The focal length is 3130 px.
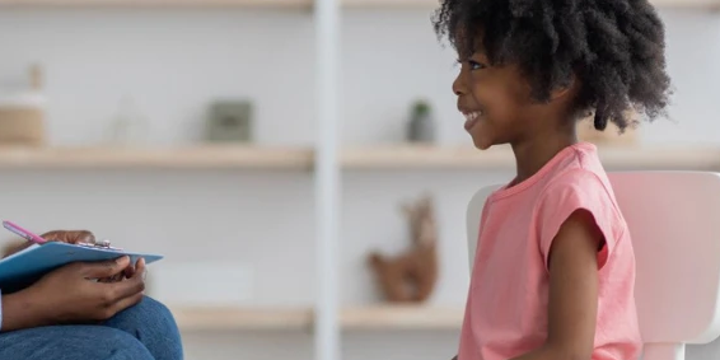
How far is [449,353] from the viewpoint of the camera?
780 cm

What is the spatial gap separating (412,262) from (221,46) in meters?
0.72

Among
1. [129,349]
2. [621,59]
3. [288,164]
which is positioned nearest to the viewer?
[129,349]

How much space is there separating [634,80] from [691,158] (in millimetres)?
4018

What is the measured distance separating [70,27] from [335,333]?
1092 millimetres

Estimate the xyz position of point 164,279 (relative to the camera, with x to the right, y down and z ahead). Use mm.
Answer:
(-463, 235, 7418)

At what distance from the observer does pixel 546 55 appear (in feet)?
11.4

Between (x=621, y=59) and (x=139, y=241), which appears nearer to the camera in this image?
(x=621, y=59)

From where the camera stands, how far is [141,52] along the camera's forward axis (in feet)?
25.6

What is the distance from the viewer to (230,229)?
25.6 feet

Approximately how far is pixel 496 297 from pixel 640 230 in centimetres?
18

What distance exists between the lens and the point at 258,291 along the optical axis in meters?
7.79

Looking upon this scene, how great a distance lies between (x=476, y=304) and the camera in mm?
3467

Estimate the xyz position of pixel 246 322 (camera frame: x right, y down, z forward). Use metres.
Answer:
(-0.26, 0.33, 7.28)

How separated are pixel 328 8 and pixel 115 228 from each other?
2.88ft

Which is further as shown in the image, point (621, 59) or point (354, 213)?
point (354, 213)

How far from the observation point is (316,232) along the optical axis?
7717mm

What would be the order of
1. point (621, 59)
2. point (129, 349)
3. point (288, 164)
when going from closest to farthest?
point (129, 349), point (621, 59), point (288, 164)

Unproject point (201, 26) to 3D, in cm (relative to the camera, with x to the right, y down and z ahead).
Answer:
(-39, -38, 779)

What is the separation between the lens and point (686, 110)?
7.86 meters

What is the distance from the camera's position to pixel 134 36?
25.6 ft

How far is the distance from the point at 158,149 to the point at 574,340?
14.2 ft
